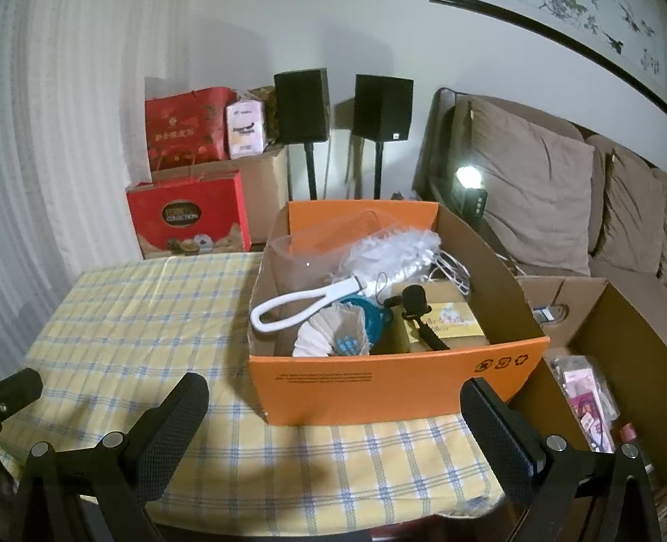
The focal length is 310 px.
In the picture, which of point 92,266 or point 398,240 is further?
point 92,266

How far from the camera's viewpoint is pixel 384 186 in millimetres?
1171

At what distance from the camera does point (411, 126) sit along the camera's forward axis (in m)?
1.039

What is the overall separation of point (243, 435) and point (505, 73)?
1.346 m

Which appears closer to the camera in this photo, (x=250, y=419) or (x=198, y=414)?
(x=198, y=414)

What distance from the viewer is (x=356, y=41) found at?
87.4cm

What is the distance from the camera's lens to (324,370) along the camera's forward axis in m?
0.192

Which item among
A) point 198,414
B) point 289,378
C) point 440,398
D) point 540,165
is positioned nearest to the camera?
point 198,414

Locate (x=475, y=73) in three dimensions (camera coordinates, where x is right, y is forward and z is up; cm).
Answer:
(53.3, 89.0, 76.0)

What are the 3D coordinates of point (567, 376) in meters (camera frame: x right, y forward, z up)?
(0.314, 0.302, -0.136)

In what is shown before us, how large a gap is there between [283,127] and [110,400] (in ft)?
2.571

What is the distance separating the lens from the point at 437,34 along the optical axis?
83.1cm

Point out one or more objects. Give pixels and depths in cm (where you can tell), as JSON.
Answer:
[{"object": "small black microphone", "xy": [413, 299], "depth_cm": 27.5}, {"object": "brown carton", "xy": [654, 354]}, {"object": "folded paper fan", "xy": [328, 335], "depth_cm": 25.8}, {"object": "white duster", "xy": [342, 280]}, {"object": "sofa", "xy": [564, 196], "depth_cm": 78.8}]

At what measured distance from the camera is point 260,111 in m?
0.726

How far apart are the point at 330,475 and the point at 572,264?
1032 millimetres

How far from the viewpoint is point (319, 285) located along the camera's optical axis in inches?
13.62

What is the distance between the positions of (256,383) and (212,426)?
88 mm

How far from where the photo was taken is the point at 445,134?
0.979 m
